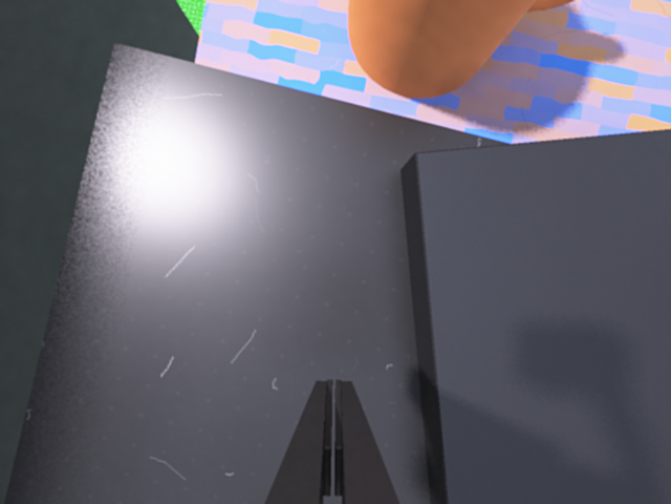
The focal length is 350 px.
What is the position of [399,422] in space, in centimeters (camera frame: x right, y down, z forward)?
(3.7, 9.7, 20.1)

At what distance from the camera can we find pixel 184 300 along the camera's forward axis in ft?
0.656

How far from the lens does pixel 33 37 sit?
405mm

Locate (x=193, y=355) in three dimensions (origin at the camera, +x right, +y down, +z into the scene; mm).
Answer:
(-81, 59, 200)

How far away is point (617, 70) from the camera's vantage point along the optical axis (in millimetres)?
199

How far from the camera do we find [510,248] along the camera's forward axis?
0.162 m

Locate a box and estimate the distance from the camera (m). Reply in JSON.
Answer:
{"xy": [544, 318], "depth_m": 0.162}

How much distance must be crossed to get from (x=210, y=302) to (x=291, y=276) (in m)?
0.049

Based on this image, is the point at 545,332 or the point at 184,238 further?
the point at 184,238

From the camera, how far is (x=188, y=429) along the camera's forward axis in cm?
20.1

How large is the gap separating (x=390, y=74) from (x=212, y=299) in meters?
0.155

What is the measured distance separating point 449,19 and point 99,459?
0.918 ft

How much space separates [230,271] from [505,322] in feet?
0.476

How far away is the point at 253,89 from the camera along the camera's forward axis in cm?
19.8

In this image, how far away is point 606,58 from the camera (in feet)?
0.652

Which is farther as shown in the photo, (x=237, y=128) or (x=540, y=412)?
(x=237, y=128)

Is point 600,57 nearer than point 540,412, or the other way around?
point 540,412

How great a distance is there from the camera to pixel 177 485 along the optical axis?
0.201 metres
